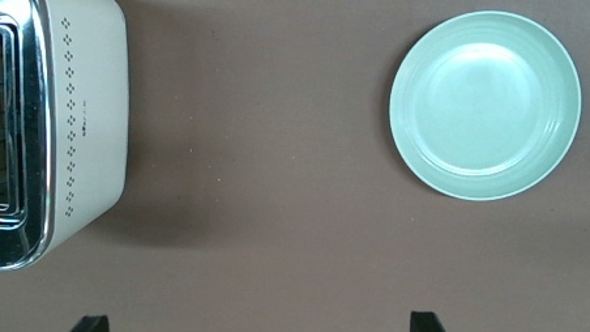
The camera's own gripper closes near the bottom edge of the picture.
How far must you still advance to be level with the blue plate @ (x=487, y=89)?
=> 0.385 m
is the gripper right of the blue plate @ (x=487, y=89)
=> no
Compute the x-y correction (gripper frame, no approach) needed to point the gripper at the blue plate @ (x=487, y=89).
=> 0.216 m to the right, 0.076 m up
